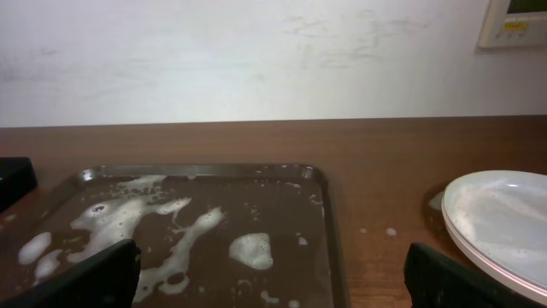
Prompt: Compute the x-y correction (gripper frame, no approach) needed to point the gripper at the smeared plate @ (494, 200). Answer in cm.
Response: Right: 27 cm; down: 12 cm

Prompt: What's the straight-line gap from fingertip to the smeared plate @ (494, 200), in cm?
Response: Roughly 37 cm

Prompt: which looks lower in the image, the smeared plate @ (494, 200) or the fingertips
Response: The fingertips

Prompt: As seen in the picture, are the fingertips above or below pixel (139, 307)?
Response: Above

